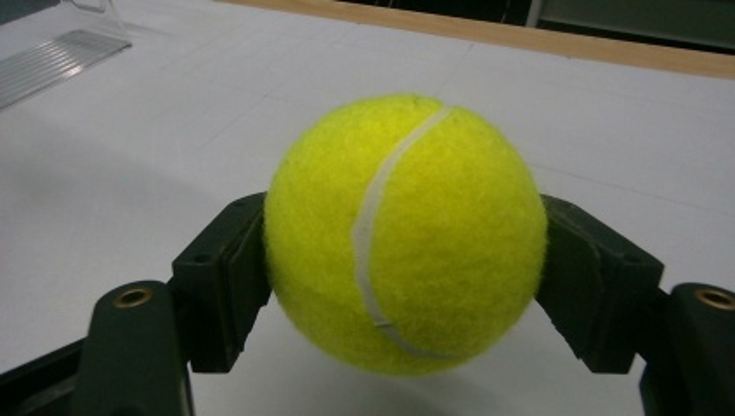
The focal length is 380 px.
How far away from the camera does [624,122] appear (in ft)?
0.800

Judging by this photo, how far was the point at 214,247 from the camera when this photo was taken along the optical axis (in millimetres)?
68

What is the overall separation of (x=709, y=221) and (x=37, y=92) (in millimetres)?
473

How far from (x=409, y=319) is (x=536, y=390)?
0.362 ft

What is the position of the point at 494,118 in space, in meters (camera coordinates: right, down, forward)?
(0.086, -0.060, 0.253)

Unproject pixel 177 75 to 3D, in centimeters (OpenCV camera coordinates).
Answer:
(-16.3, -11.4, 32.3)

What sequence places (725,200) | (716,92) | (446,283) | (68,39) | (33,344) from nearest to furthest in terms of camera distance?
(446,283) < (33,344) < (725,200) < (716,92) < (68,39)

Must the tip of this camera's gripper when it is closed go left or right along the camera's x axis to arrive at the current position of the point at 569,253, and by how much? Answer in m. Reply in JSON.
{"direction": "right", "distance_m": 0.032}

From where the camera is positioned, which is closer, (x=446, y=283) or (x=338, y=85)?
(x=446, y=283)

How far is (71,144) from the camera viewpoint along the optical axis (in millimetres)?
260

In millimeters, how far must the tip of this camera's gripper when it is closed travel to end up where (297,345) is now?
74

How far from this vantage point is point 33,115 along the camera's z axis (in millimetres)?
289

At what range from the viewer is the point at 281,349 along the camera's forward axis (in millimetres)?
153

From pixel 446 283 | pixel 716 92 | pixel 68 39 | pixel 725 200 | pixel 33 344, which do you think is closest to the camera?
pixel 446 283

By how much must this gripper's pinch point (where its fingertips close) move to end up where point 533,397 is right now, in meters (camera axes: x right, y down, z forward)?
(0.051, 0.062, 0.023)

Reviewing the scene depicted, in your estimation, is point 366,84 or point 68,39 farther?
point 68,39

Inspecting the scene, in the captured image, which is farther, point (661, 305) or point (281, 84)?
point (281, 84)

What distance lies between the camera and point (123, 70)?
0.335m

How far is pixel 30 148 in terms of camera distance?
0.850 feet

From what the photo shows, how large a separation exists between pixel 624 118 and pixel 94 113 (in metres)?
0.382

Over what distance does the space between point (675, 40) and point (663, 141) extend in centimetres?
135.5

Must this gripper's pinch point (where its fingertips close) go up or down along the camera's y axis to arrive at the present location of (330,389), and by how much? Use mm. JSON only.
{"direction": "down", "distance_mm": 61}

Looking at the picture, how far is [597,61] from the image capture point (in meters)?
0.300

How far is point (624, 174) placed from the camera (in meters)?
0.211

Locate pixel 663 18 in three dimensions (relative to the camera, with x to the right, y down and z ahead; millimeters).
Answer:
(933, -597, 1178)

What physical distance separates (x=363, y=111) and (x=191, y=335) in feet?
0.163
